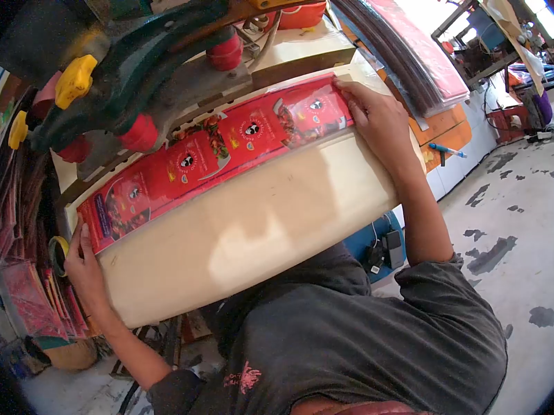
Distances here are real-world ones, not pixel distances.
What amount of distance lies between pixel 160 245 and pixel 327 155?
0.288 meters

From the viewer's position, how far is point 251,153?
290 millimetres

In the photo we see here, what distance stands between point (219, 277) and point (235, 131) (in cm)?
21.6

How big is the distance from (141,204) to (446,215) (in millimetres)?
1293

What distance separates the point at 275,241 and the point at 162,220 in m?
0.174

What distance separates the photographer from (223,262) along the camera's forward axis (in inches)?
11.72

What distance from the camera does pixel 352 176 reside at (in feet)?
0.991

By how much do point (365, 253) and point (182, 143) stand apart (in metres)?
0.604

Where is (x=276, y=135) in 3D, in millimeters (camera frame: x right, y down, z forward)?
(-1, -103, 291)

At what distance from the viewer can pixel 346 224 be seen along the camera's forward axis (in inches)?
12.23

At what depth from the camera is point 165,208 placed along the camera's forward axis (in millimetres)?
286

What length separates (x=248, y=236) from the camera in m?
0.298

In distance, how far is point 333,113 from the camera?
29.5cm

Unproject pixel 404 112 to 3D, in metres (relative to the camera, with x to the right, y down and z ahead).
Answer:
(0.192, -0.143, 0.256)

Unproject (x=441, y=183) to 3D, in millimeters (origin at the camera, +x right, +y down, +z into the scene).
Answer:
(1183, -164, 1189)

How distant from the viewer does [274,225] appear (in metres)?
0.300

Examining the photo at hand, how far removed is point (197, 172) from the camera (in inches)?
11.31
